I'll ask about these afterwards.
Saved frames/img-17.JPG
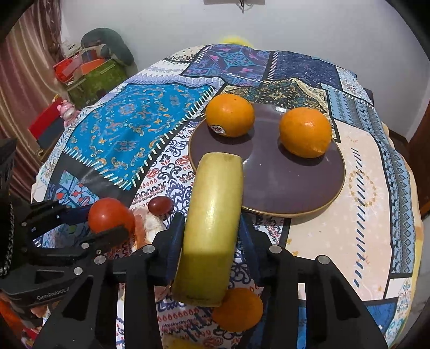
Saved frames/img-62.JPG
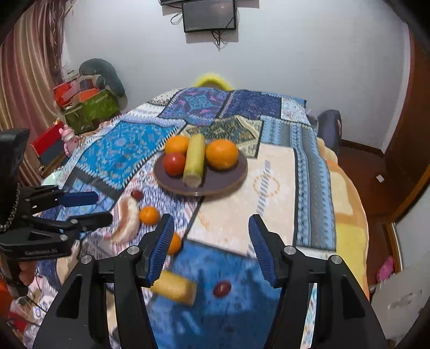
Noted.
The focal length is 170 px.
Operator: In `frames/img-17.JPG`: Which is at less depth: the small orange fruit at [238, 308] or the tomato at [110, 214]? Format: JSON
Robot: {"estimate": "small orange fruit"}
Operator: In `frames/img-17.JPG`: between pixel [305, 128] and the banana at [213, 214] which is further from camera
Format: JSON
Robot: {"estimate": "pixel [305, 128]"}
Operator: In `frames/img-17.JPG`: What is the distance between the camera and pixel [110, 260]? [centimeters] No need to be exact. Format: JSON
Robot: {"estimate_cm": 7}
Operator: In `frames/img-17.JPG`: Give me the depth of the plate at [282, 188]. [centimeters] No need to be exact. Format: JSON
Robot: {"estimate_cm": 16}
